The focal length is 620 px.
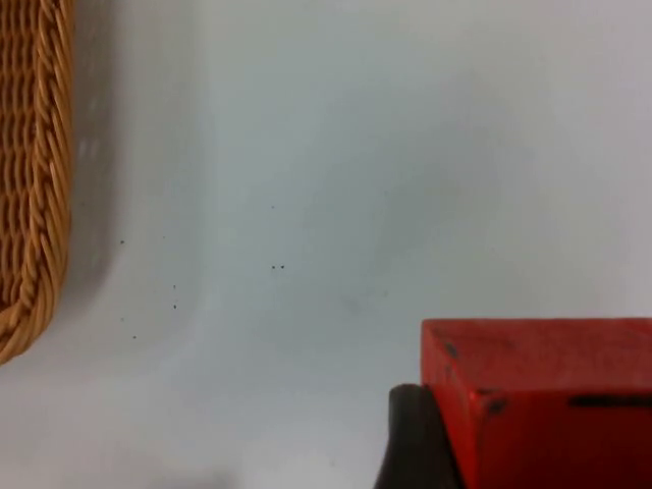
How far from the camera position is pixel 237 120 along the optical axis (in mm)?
347

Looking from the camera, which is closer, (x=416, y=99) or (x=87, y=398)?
(x=87, y=398)

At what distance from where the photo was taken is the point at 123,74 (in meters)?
0.354

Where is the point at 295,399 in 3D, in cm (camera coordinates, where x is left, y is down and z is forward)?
(1.5, 7.0, 31.4)

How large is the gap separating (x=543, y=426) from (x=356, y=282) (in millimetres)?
243

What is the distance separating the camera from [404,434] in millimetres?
95

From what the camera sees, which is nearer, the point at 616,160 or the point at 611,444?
the point at 611,444

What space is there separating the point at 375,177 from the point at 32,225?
0.561 ft

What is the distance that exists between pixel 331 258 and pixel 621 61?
19.8 centimetres

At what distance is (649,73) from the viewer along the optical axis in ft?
1.144

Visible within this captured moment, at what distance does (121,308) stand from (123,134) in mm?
97

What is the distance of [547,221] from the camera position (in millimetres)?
332

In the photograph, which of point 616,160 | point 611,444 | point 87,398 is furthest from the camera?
point 616,160

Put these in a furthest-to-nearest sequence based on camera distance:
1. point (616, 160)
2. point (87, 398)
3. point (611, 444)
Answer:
point (616, 160) → point (87, 398) → point (611, 444)

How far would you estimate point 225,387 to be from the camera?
0.316 m

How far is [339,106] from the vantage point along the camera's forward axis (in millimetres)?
347

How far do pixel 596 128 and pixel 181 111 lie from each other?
0.228 m

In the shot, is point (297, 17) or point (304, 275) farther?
point (297, 17)

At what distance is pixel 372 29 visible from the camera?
1.173ft

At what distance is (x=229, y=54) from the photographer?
0.355 metres

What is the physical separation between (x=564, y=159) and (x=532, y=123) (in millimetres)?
26

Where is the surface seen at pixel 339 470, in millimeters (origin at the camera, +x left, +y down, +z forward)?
(-7, 102, 307)

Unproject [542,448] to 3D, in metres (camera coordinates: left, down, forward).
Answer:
(-0.029, 0.025, 0.084)
